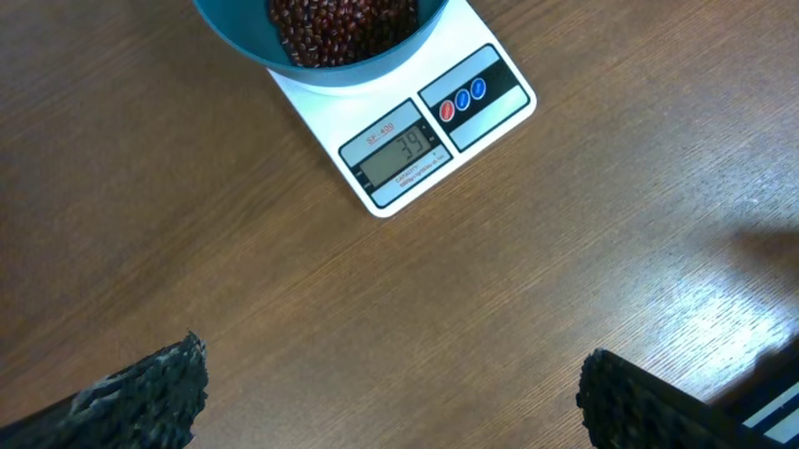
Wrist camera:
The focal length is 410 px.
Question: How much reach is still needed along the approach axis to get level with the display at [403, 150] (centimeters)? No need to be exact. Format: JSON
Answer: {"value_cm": 22}

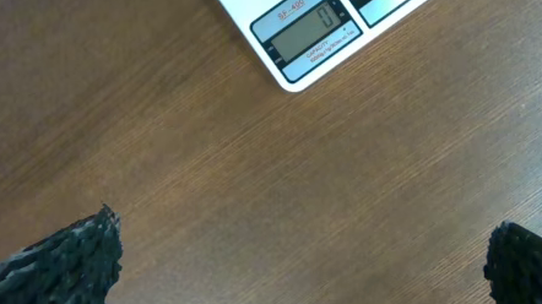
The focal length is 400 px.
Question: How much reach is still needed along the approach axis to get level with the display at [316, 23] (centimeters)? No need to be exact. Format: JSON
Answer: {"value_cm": 22}

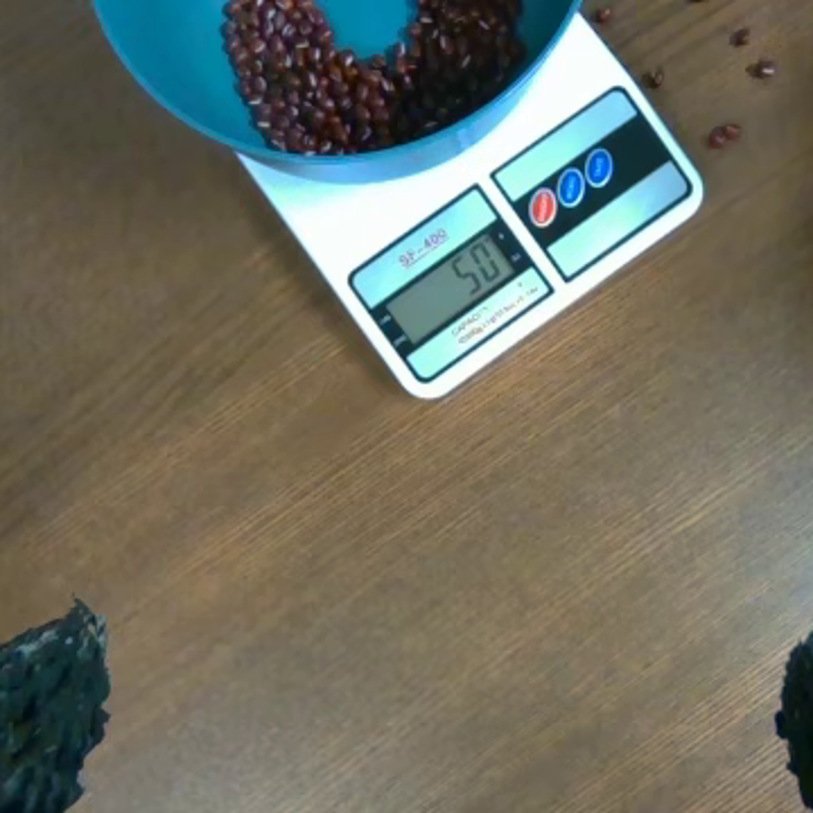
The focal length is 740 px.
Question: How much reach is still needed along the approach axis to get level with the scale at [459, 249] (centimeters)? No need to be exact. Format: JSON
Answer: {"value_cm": 23}

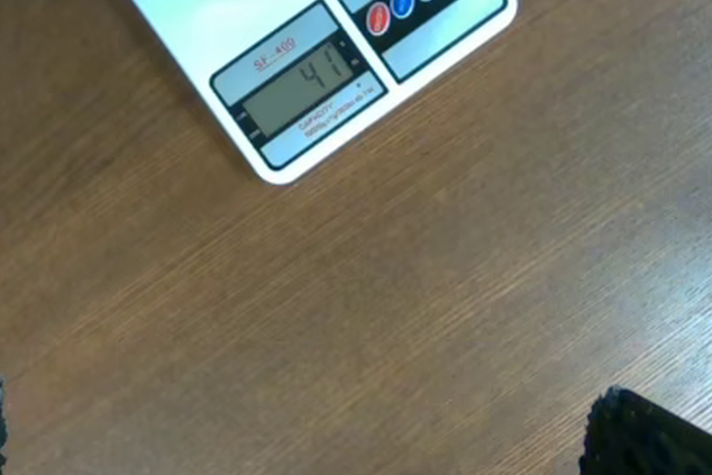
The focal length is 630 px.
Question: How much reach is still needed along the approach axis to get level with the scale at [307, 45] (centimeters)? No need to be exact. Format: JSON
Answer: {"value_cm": 23}

